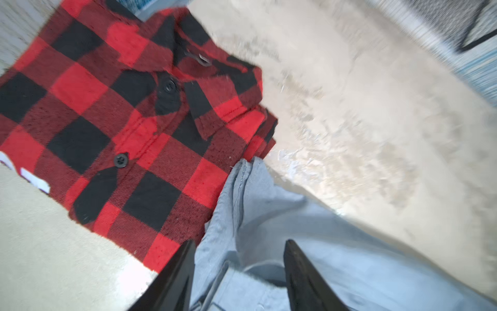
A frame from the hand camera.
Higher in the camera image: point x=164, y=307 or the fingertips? The fingertips
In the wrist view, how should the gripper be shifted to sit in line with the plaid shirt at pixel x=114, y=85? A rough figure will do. Left 13 cm and up 6 cm
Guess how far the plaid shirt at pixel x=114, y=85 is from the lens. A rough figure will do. 18 cm
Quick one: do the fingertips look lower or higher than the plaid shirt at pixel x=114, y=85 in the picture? Lower
